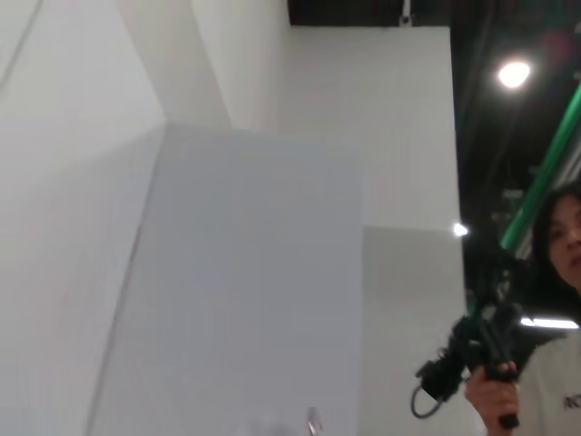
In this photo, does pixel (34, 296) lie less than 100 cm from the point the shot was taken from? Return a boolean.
true
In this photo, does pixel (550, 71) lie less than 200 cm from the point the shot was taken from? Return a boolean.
false
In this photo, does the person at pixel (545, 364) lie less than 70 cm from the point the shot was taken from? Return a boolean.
false
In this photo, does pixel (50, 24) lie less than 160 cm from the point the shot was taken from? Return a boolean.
true
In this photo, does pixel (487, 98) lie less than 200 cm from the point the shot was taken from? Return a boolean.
false
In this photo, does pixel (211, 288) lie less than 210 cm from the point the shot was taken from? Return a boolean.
true
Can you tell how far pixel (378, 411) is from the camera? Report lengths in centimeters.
171.9 cm
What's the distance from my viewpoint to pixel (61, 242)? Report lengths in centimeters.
72.3 cm
